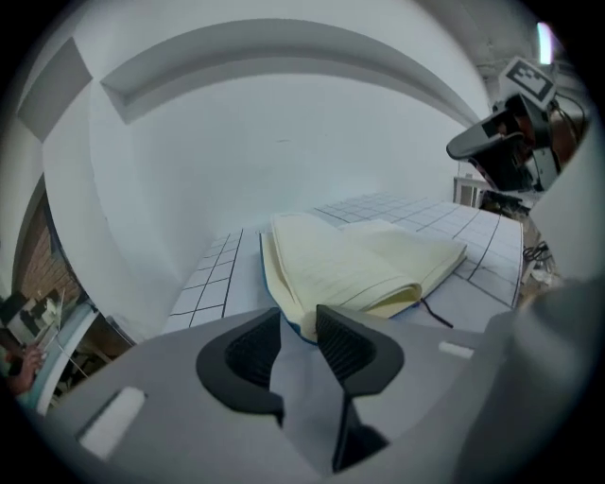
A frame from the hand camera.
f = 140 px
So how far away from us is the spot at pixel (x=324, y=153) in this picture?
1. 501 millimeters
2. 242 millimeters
1
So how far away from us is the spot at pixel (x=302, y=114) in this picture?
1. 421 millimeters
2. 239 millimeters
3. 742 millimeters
1
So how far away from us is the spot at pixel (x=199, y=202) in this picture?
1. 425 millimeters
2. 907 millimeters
1
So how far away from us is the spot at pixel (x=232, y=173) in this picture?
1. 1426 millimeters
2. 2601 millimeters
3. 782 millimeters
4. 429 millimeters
4
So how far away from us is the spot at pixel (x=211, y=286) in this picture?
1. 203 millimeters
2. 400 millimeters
1
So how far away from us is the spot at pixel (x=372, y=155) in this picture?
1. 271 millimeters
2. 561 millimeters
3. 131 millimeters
2
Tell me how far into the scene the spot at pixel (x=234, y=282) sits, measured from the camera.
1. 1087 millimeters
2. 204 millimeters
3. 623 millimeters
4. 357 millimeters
2
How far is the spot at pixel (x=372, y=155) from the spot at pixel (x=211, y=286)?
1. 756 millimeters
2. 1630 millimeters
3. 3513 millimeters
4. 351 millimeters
1
